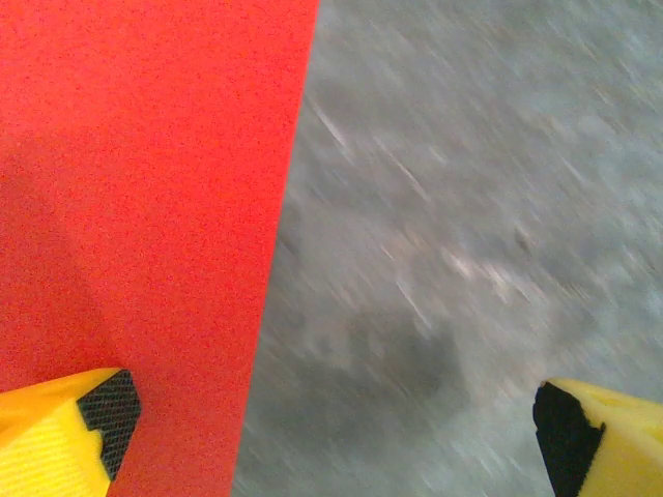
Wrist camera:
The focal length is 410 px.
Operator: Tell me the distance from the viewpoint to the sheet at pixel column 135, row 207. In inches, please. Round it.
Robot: 4 in
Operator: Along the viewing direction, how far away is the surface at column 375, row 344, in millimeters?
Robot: 106 mm
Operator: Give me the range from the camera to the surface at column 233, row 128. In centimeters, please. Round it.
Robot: 10 cm
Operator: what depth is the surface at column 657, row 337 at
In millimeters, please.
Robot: 125 mm
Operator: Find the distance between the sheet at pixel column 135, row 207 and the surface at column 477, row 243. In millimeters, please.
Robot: 87 mm
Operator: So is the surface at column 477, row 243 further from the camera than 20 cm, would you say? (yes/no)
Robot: no
